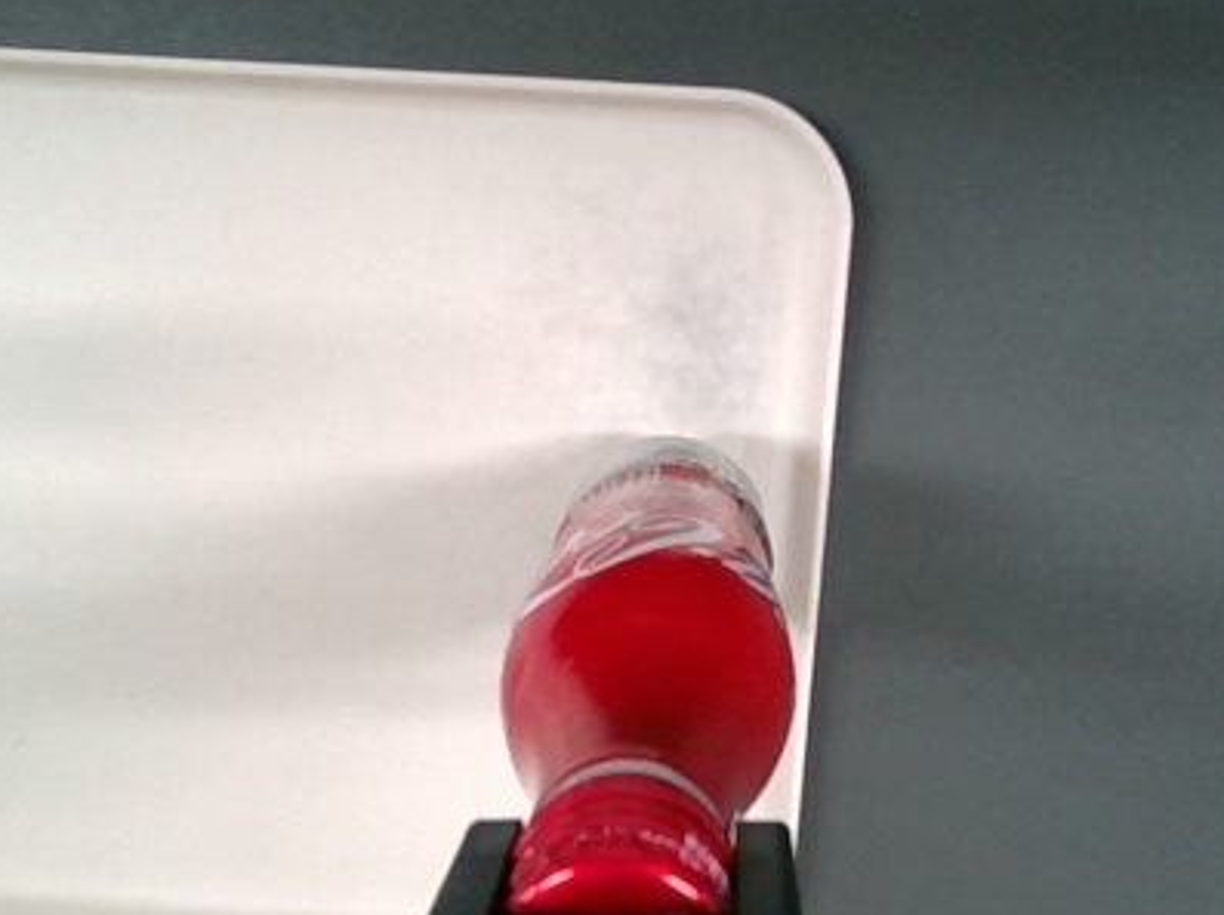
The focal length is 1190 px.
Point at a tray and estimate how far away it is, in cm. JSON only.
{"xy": [155, 405], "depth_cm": 33.9}
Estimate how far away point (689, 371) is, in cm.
33.4
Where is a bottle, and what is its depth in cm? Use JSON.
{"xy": [648, 673], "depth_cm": 17.8}
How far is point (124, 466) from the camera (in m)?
0.344
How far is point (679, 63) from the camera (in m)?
0.314
